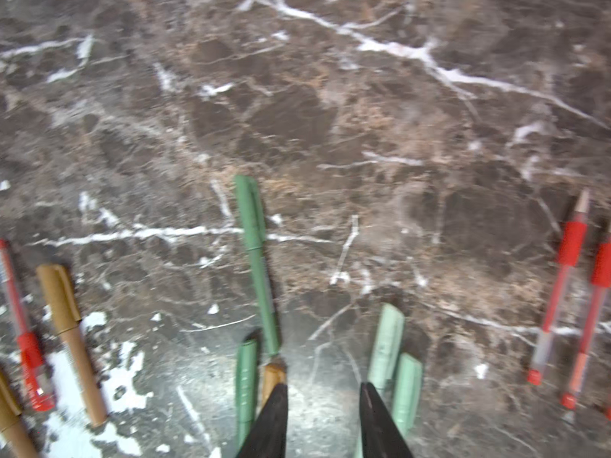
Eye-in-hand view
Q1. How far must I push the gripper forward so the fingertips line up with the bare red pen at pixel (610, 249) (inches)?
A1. 3.6 in.

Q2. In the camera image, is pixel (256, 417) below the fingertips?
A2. Yes.

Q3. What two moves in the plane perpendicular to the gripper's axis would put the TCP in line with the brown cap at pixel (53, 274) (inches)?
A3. 9.1 in left, 1.8 in down.

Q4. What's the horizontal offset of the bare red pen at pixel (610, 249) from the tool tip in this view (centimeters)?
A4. 20.6 cm right.

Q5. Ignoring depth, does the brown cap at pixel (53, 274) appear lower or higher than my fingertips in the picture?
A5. Higher.

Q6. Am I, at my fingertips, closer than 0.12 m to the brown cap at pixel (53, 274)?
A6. No.

